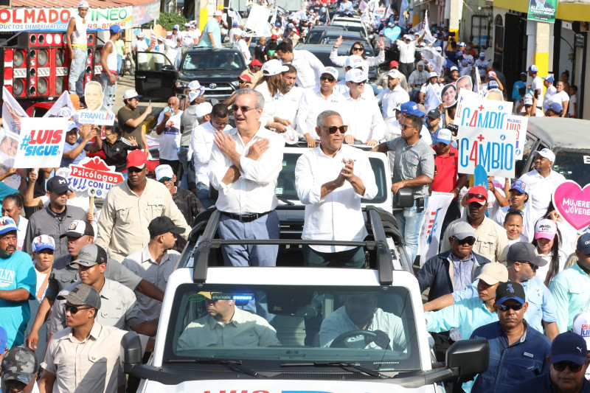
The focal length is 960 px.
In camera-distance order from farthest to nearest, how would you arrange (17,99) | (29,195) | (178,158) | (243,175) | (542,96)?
(542,96), (17,99), (178,158), (29,195), (243,175)

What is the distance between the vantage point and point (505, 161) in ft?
37.6

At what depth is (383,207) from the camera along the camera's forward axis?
9.10 metres

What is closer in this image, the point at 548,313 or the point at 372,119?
the point at 548,313

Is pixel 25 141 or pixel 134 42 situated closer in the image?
pixel 25 141

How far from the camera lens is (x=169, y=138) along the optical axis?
48.7ft

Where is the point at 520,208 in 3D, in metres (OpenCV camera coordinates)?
(2.38, 0.12, 10.09)

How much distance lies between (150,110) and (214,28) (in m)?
14.0

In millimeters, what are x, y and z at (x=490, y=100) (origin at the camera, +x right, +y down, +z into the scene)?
(2533, -1245, 12414)

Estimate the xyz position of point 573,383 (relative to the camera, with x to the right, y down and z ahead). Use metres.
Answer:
(1.57, 1.06, 5.40)

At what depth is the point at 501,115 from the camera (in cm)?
1229

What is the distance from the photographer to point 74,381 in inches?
247

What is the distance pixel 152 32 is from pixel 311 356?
104ft

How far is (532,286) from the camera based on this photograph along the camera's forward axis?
7.30 metres

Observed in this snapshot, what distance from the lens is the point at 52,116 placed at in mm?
12906

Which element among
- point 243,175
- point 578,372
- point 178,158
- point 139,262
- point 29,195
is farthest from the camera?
point 178,158

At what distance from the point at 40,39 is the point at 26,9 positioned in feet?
2.48

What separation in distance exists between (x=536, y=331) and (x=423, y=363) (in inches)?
57.7

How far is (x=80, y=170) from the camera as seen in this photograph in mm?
10328

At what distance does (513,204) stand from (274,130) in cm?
266

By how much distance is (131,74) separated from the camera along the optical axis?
36594 millimetres

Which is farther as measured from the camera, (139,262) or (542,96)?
(542,96)

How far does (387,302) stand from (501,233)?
4050mm
